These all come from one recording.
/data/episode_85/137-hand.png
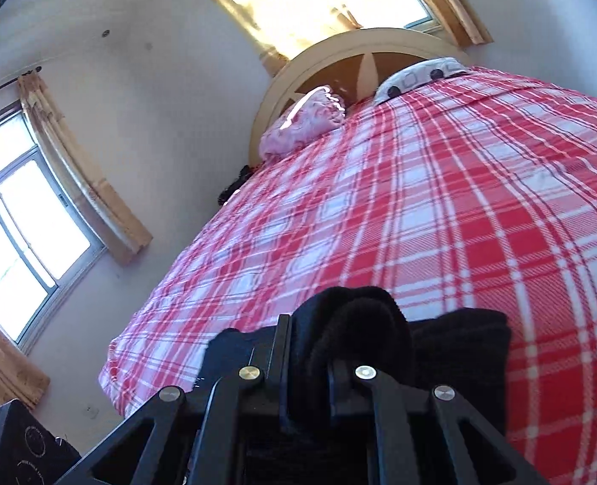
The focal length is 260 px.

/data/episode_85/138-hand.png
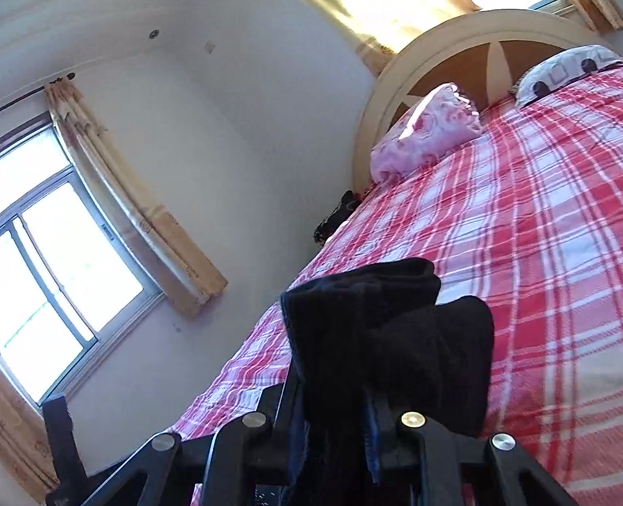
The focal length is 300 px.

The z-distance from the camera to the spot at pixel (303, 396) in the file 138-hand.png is 9.2 centimetres.
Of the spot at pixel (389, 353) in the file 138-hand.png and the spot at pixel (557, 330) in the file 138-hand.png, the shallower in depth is the spot at pixel (389, 353) in the file 138-hand.png.
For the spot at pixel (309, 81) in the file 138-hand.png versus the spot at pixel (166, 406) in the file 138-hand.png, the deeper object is the spot at pixel (309, 81) in the file 138-hand.png.
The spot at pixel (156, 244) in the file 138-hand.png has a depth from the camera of 137.5 centimetres.
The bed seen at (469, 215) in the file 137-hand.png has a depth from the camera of 22.8 centimetres.
